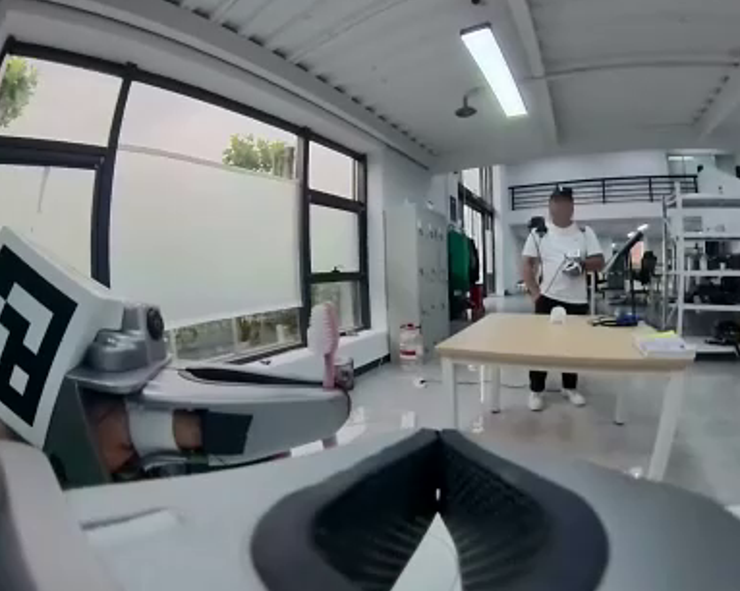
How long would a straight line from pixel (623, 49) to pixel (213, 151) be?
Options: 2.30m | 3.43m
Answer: 3.43m
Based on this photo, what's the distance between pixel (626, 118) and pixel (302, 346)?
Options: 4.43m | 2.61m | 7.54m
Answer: 4.43m
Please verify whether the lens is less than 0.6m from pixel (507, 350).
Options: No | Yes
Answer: No
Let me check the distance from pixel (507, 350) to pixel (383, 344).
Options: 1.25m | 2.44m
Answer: 2.44m
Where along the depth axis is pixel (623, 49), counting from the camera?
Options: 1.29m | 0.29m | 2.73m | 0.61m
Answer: 1.29m
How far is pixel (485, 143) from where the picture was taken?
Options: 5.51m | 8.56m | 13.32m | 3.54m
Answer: 3.54m
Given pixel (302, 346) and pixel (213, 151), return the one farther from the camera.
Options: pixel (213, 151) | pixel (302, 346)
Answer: pixel (302, 346)
